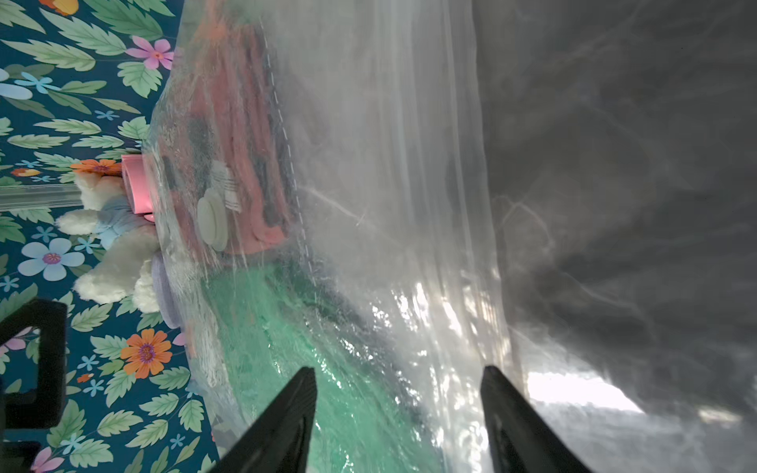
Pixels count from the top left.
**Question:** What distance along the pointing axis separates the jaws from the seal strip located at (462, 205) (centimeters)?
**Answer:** 4.9 centimeters

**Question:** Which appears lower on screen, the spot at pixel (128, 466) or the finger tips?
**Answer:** the spot at pixel (128, 466)

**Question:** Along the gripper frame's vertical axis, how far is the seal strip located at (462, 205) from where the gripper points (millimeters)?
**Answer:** up 44 millimeters

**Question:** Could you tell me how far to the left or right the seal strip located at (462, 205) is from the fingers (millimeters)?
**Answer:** right 32 millimeters

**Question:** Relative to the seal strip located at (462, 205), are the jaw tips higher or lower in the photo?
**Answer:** lower

